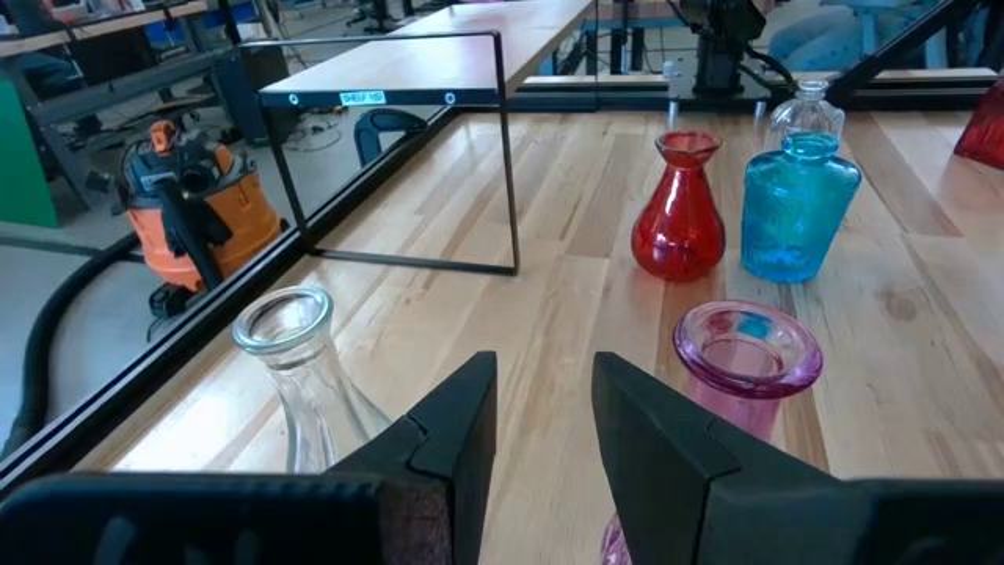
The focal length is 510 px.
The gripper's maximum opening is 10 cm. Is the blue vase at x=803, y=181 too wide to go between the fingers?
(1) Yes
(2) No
2
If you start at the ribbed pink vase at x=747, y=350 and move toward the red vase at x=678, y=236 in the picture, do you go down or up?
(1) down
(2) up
2
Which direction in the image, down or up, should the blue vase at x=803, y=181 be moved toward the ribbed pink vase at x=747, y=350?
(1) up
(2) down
2
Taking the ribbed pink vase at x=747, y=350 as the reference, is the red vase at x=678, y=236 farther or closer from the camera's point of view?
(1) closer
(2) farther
2
